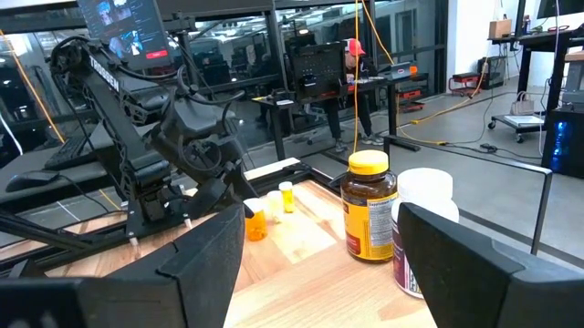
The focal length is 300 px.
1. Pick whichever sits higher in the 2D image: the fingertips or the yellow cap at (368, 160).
the yellow cap at (368, 160)
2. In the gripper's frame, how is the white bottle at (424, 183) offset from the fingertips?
11.0 cm right, 6.3 cm down and 16.5 cm forward
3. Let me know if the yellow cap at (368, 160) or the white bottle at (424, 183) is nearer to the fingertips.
the white bottle
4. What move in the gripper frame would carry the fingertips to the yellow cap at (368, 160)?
7.0 cm right, 6.4 cm down and 23.2 cm forward
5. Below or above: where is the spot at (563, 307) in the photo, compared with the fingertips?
below
